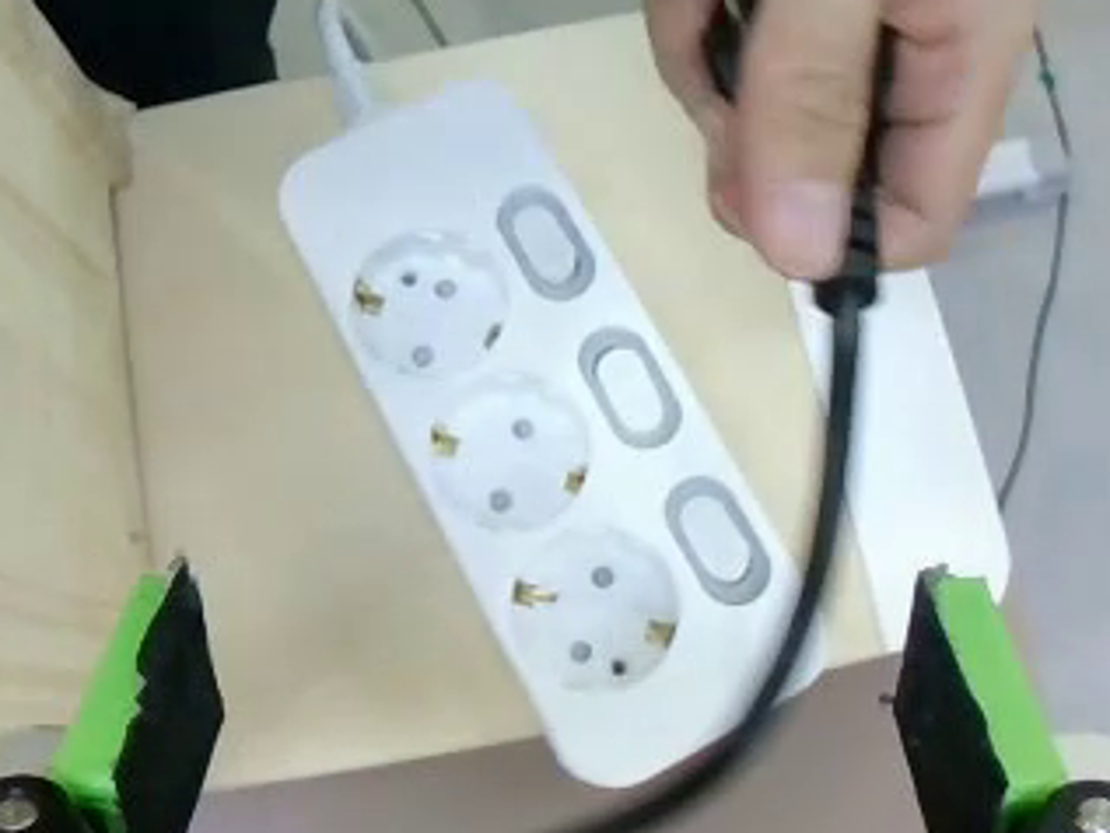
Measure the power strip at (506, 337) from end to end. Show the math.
True size ~ 17.6 cm
Edge pixels: (386, 108), (716, 737)
Size in the image = sqrt((716 - 386)**2 + (737 - 108)**2) = 710 px
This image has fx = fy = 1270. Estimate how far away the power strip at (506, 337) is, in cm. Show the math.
Distance from the camera = focal length * true size / size in the image = 1270 * 17.6 / 710 = 31.5 cm
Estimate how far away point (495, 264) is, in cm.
31.2
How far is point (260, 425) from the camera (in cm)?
34.0
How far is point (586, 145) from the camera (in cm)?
36.5
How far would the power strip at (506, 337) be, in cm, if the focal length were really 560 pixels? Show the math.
Distance from the camera = focal length * true size / size in the image = 560 * 17.6 / 710 = 13.9 cm
